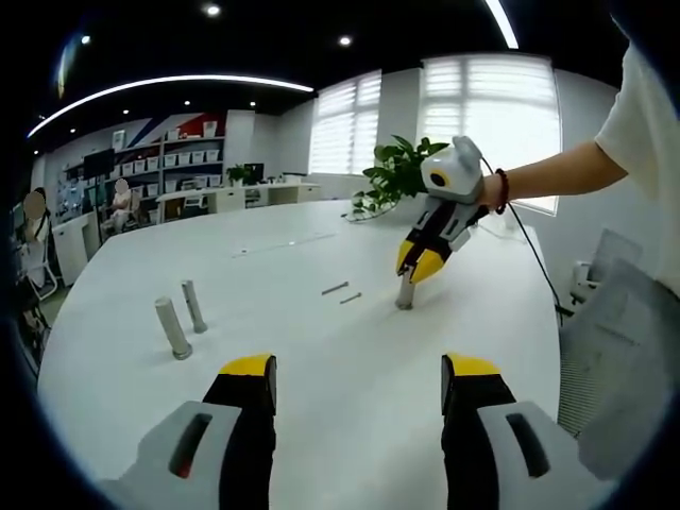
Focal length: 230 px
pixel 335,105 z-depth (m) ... 3.36
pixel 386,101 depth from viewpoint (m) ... 2.59
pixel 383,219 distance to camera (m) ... 0.90
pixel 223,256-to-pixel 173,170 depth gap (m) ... 2.84
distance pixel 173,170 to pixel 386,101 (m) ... 4.31
